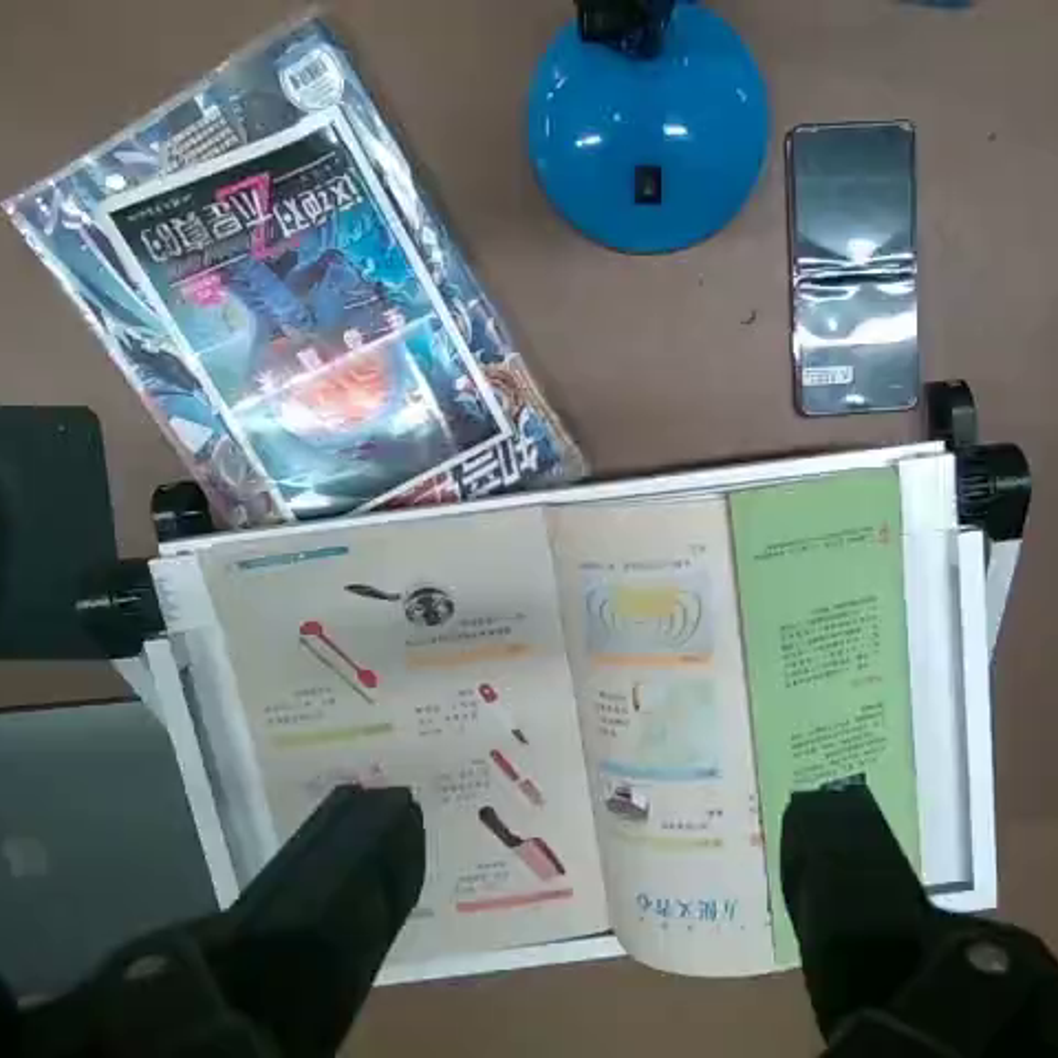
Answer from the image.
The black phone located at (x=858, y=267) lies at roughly 51 cm from the camera.
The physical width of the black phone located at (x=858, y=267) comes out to 8 cm.
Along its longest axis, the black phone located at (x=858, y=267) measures 17 cm.
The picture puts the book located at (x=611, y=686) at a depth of 41 cm.
